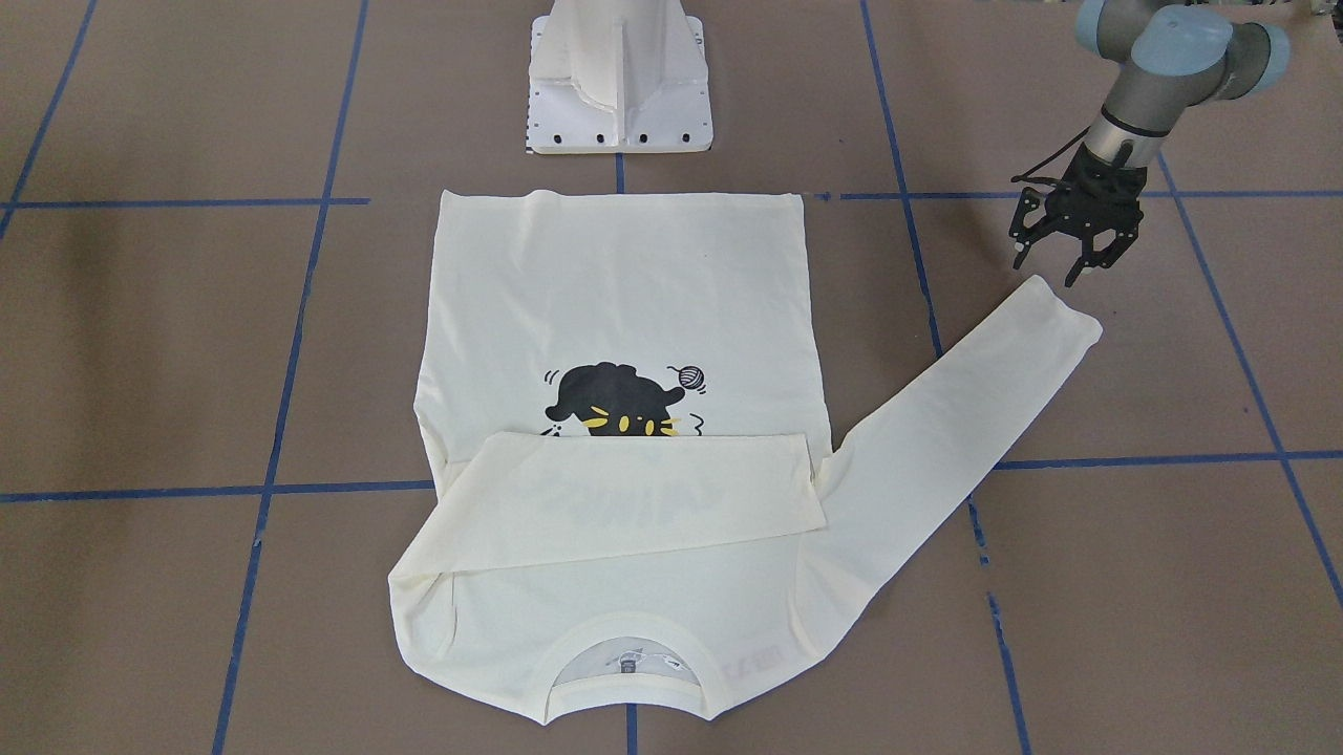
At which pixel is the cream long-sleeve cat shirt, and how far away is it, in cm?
(655, 512), 81.2 cm
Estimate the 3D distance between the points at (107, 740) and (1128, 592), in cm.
106.5
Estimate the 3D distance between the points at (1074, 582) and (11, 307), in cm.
129.7
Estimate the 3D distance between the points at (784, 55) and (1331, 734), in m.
1.082
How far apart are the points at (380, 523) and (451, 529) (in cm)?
8.6
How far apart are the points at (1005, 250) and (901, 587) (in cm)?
49.7
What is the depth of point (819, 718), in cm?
73.5
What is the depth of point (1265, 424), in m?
0.899
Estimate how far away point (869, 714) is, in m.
0.743
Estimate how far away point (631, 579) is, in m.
0.782
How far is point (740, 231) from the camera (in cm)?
98.3
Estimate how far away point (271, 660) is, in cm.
73.9
